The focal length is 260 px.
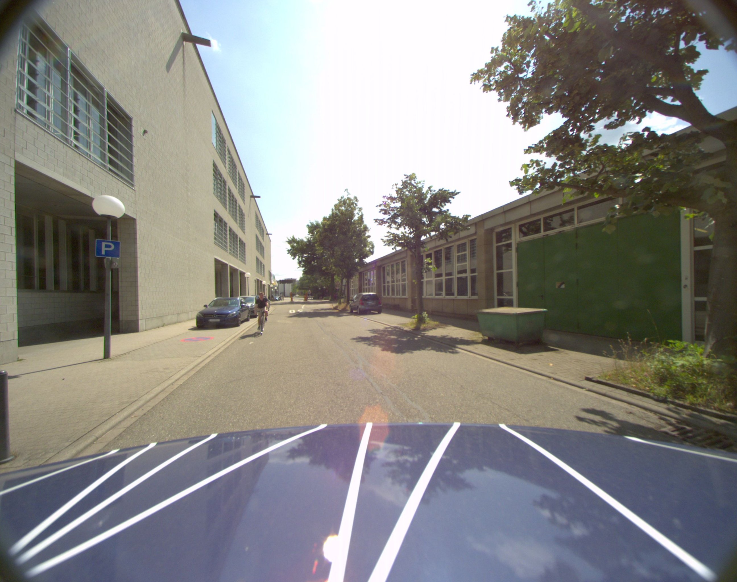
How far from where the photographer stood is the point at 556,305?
9.02 metres

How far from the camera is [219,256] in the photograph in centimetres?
2308

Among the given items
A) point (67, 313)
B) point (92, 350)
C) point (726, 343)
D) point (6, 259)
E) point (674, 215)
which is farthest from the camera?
point (67, 313)

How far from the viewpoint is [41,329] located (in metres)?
9.48

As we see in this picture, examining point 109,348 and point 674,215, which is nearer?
point 674,215

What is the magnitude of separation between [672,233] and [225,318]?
1536 centimetres

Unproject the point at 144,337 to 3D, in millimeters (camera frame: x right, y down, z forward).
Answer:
(-8843, 1714, 10171)

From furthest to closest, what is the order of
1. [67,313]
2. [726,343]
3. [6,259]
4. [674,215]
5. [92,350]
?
[67,313], [92,350], [6,259], [674,215], [726,343]

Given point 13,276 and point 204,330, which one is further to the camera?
point 204,330

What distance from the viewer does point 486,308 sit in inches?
459

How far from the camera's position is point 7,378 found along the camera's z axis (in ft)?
17.1

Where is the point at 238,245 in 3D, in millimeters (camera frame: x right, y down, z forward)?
(-15930, -5851, 31254)

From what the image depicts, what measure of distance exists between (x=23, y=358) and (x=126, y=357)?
2.64 metres

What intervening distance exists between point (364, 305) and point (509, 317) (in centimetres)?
1239

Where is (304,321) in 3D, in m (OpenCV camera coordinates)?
(-4.01, 1.68, 15.88)

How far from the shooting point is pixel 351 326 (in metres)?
12.9

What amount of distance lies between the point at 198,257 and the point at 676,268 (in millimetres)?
22624

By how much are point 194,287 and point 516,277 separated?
18689 millimetres

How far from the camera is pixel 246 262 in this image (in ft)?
120

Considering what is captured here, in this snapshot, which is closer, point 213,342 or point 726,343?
point 726,343

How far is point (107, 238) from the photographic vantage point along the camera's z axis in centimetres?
1315

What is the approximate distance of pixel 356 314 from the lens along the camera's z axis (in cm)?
2044

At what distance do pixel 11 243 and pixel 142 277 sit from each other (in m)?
5.41
